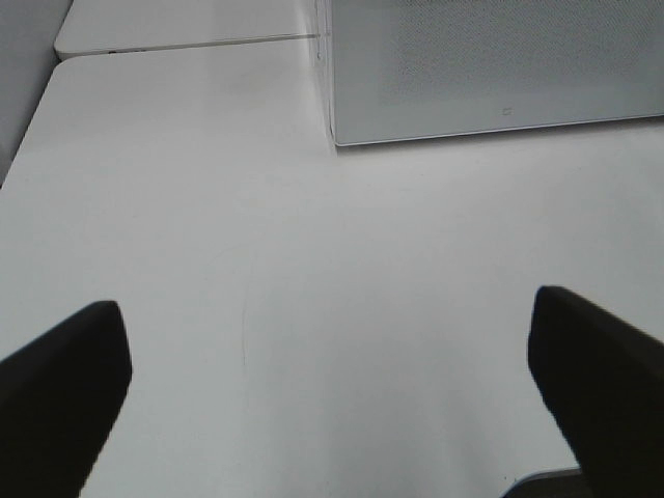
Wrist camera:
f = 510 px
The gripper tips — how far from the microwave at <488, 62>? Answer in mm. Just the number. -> 410
